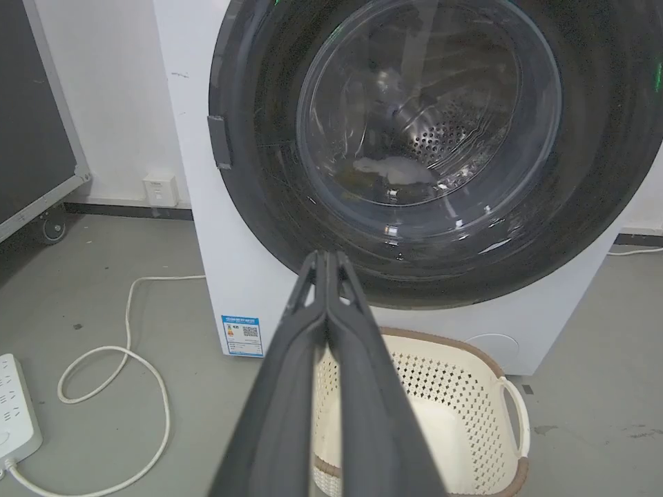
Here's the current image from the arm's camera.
What is the distance between the camera and point x=37, y=236? Roughly is fine.
Answer:
roughly 101 cm
Point to a pale cloth, then give the depth in centimeters.
Answer:
x=391, y=168, 47 cm
